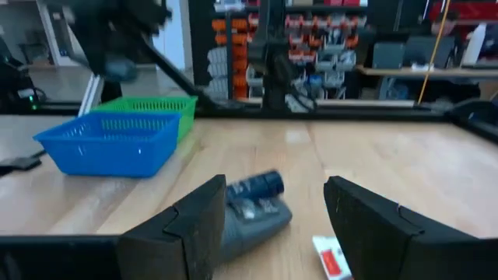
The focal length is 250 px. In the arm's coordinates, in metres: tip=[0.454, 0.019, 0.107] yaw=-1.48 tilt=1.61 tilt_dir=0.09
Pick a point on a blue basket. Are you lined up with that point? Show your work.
Blue basket: pixel (107, 144)
Where the gripper would land if lowered straight down: below the image
Offset right in the image ≈ -0.177 m
Offset up in the image ≈ 0.178 m
Image right, in the arm's axes = (cos(yaw), sin(yaw)) = (cos(-1.48), sin(-1.48)) = (0.091, -0.996)
Image up, in the arm's axes = (-sin(yaw), cos(yaw)) = (0.996, 0.091)
Move = offset right × image right + offset up × image up = -0.177 × (0.091, -0.996) + 0.178 × (0.996, 0.091) = (0.161, 0.192) m
New position = tip + move = (0.454, 0.019) + (0.161, 0.192) = (0.615, 0.211) m
Distance to move = √(0.161² + 0.192²) = 0.251 m
Lined up (within 0.02 m)? 0.251 ≥ 0.02, so no
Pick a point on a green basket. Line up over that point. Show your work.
Green basket: pixel (125, 104)
Where the gripper would land if lowered straight down: below the image
Offset right in the image ≈ -0.245 m
Offset up in the image ≈ 0.369 m
Image right, in the arm's axes = (cos(yaw), sin(yaw)) = (cos(-1.48), sin(-1.48)) = (0.091, -0.996)
Image up, in the arm's axes = (-sin(yaw), cos(yaw)) = (0.996, 0.091)
Move = offset right × image right + offset up × image up = -0.245 × (0.091, -0.996) + 0.369 × (0.996, 0.091) = (0.345, 0.278) m
New position = tip + move = (0.454, 0.019) + (0.345, 0.278) = (0.799, 0.297) m
Distance to move = √(0.345² + 0.278²) = 0.443 m
Lined up before the move (within 0.02 m)? 0.443 ≥ 0.02, so no
